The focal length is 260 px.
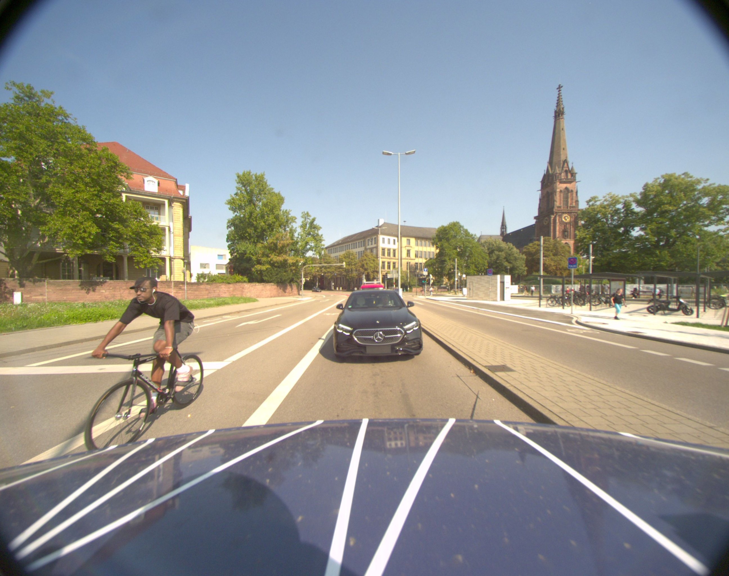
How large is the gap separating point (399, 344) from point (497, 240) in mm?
82144

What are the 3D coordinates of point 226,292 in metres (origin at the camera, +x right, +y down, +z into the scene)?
(-18.29, 0.23, 33.49)

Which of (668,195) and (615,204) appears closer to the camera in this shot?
(668,195)

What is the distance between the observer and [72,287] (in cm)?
2461

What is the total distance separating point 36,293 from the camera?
23430 mm

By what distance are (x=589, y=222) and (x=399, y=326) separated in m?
69.8

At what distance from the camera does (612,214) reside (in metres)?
51.9

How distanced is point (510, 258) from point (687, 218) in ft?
110

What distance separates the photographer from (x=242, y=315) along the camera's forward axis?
55.3 feet

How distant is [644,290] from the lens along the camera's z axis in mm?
36114

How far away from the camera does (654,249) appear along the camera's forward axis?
43.0 m

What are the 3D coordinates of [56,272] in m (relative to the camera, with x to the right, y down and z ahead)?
(-39.68, -2.35, 32.85)

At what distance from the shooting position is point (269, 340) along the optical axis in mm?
8380

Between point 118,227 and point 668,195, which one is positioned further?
point 668,195

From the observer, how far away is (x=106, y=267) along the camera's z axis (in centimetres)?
3881

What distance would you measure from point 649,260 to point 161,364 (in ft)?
210

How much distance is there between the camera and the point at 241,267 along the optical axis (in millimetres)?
58730

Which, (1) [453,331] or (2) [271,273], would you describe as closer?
(1) [453,331]

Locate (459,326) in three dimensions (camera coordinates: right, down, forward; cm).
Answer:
(376, 142, 1031)

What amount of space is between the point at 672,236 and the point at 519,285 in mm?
26911

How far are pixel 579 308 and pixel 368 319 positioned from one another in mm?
20826

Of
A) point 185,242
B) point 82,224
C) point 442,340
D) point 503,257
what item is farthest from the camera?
point 503,257

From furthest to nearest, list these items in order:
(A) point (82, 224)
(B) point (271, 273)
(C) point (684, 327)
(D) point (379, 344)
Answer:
(B) point (271, 273) → (A) point (82, 224) → (C) point (684, 327) → (D) point (379, 344)
